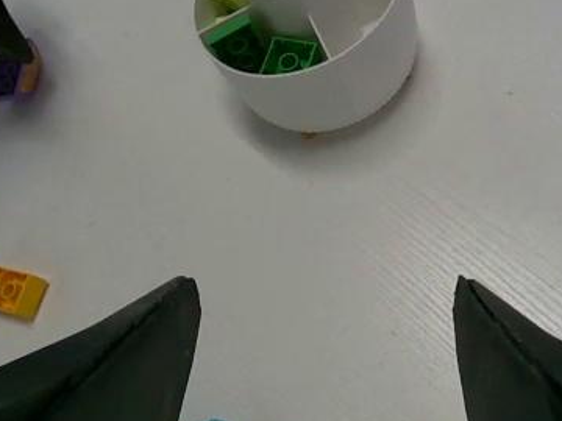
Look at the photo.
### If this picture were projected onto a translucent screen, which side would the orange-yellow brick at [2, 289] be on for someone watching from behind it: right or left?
Right

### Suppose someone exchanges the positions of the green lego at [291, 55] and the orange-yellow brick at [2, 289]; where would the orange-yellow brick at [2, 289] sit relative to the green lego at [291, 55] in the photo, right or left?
Right

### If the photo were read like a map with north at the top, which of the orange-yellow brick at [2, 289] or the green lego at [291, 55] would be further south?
The orange-yellow brick

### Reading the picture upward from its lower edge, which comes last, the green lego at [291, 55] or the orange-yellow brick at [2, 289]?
The green lego

